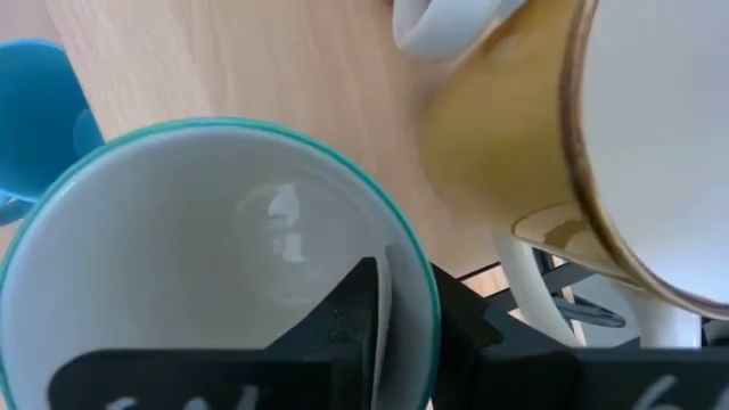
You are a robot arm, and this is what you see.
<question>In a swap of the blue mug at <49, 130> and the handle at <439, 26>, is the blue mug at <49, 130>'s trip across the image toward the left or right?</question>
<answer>right</answer>
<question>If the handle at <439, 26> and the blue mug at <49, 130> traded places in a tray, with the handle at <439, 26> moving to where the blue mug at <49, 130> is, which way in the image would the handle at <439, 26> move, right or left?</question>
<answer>left</answer>
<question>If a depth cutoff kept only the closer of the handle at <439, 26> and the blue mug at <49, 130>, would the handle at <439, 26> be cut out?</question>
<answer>no</answer>
